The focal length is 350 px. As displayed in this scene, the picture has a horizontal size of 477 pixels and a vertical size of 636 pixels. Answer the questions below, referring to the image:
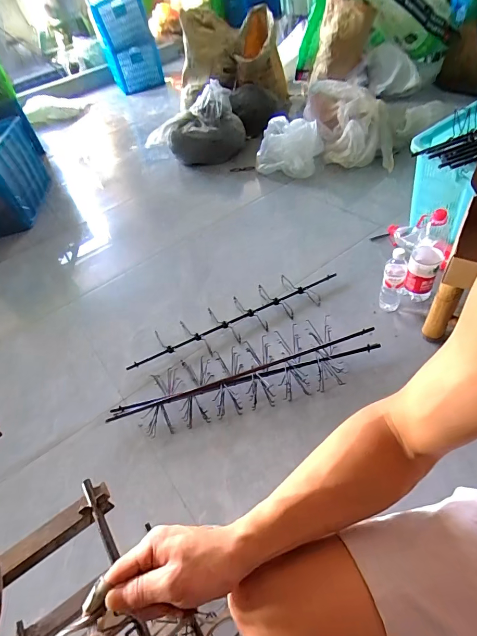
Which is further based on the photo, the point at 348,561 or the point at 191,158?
the point at 191,158

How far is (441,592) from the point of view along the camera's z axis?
0.999 ft

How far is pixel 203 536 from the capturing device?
31.3cm

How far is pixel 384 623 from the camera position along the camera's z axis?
0.970 ft

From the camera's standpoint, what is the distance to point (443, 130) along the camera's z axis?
1.128 meters

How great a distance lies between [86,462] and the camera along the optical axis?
0.806 m

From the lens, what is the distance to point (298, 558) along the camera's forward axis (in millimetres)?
333

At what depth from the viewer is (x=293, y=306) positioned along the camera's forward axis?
1.072 m

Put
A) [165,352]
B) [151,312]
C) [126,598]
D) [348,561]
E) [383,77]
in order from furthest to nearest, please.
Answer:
[383,77] → [151,312] → [165,352] → [348,561] → [126,598]

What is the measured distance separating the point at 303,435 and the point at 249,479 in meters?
0.161

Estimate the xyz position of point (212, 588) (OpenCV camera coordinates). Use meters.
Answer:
(-0.022, 0.227, 0.296)

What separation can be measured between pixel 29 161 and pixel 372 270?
1710mm

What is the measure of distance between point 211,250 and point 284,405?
1.927 ft

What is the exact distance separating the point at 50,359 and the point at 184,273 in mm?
483

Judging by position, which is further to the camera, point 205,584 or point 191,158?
point 191,158

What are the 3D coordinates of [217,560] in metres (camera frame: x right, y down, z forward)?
(-0.018, 0.206, 0.300)

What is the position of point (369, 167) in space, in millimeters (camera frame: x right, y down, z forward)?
(645, -739, 1737)

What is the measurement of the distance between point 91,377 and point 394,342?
0.858 m

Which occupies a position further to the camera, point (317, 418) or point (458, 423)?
point (317, 418)

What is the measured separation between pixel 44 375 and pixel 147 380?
0.300 metres

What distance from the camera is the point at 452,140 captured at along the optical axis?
3.434 ft

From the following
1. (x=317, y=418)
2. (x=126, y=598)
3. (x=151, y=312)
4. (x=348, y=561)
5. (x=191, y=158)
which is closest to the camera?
(x=126, y=598)

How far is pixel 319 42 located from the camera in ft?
7.474
